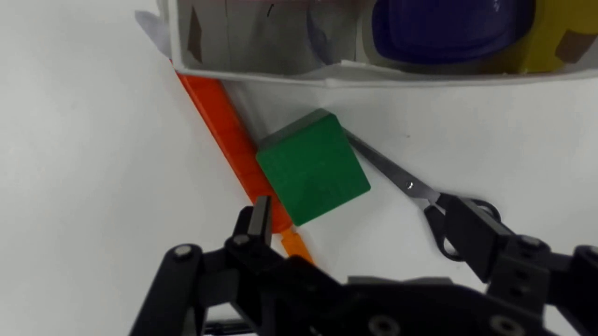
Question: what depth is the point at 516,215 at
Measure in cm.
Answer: 24.4cm

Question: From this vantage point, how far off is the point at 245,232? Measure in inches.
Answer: 4.8in

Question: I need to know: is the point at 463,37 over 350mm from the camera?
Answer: No

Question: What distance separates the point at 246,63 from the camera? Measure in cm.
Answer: 20.9cm

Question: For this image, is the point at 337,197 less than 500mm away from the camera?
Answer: Yes

